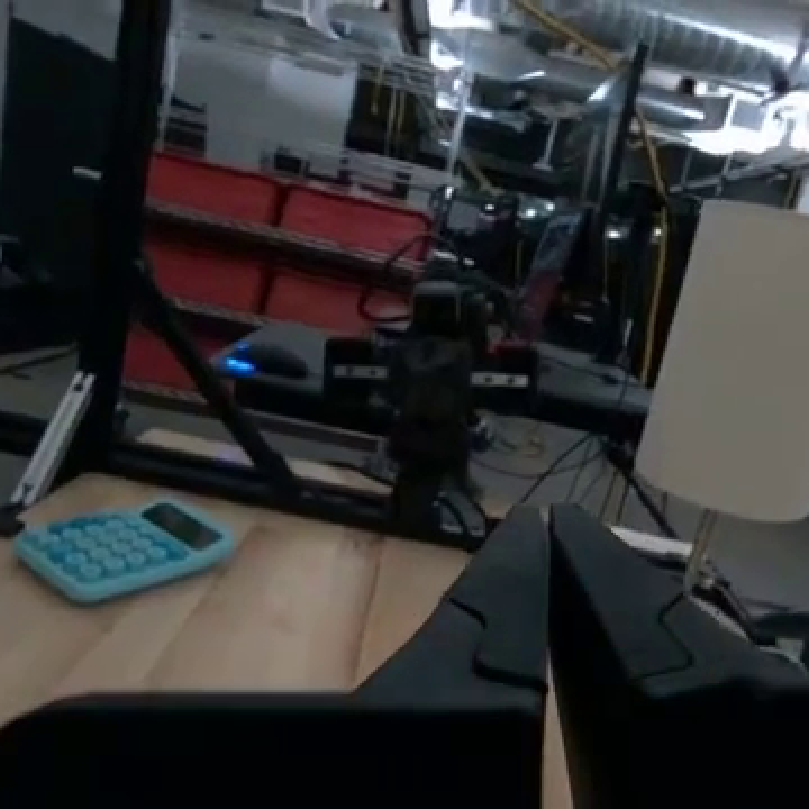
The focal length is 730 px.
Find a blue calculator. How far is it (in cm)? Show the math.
Position in the image: (106, 553)
Edge pixels: (35, 571), (229, 529)
Size in pixels = sqrt((229 - 35)^2 + (571 - 529)^2) = 198 px
Real size ≈ 16.0 cm
Distance = focal length * real size / size in pixels = 730 * 16.0 / 198 = 59.0 cm
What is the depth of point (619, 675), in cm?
6.4
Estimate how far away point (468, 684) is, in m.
0.059
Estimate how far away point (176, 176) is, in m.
2.649
